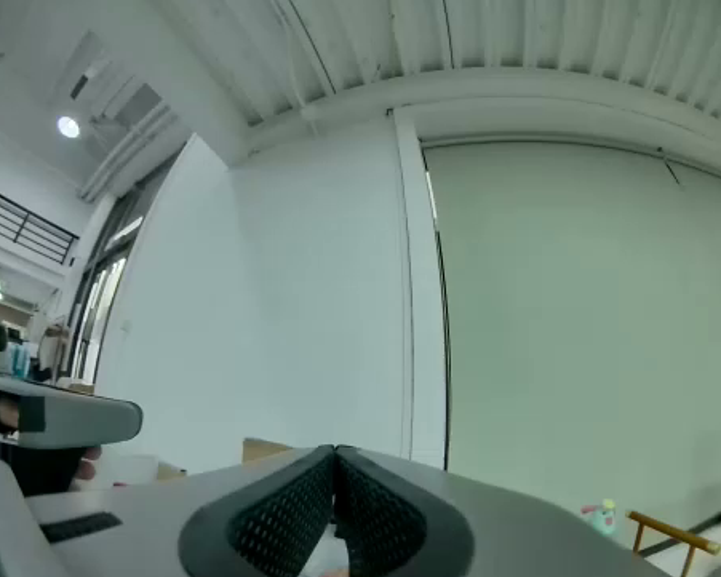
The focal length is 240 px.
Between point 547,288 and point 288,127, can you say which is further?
point 288,127

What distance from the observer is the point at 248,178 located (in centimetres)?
149.6

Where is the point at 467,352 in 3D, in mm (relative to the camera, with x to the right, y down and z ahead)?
(414, 236, 872)

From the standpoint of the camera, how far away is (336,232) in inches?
41.66

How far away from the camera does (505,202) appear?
1.14m

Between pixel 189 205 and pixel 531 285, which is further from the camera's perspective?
pixel 189 205

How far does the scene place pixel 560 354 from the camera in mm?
780

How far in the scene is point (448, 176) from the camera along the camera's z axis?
50.95 inches

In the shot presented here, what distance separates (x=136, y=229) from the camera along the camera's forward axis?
2.84 metres

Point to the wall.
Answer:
[577,328]

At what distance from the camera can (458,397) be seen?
0.80 meters

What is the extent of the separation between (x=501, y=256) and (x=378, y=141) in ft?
2.94

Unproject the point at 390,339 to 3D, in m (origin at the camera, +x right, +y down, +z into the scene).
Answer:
(0.102, 0.168, 0.786)

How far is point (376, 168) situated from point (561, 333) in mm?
1111

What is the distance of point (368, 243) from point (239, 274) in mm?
649

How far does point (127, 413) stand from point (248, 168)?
1.86m

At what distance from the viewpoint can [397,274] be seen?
2.923 ft

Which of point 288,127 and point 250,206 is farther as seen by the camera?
point 288,127
